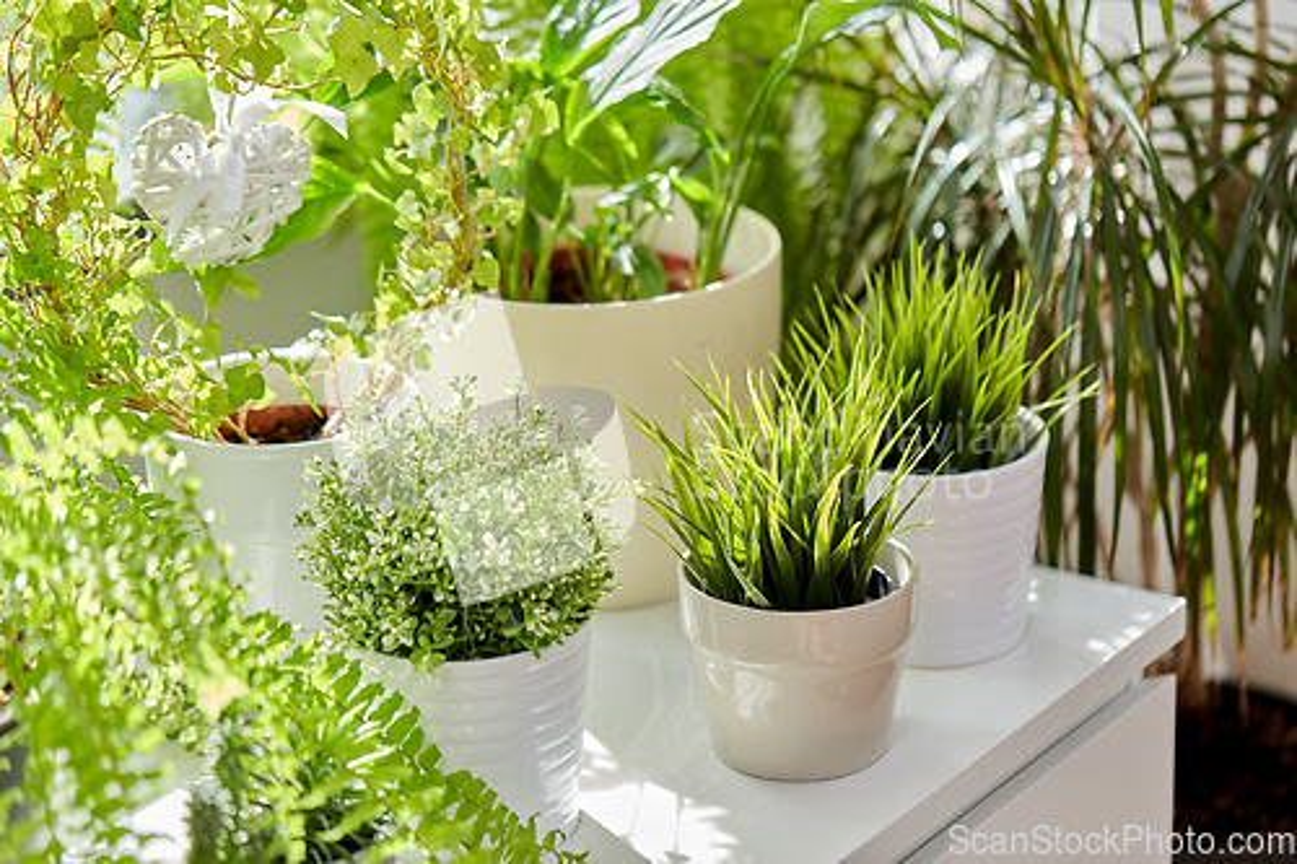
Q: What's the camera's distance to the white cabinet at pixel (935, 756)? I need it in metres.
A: 1.030 metres
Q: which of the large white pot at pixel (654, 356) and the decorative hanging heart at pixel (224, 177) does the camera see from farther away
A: the large white pot
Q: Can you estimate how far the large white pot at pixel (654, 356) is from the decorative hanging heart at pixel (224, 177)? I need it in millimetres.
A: 318 millimetres
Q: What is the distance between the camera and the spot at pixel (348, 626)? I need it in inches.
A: 35.8 inches
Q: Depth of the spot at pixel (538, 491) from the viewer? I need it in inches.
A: 36.1 inches
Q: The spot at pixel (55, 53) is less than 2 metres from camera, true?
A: yes
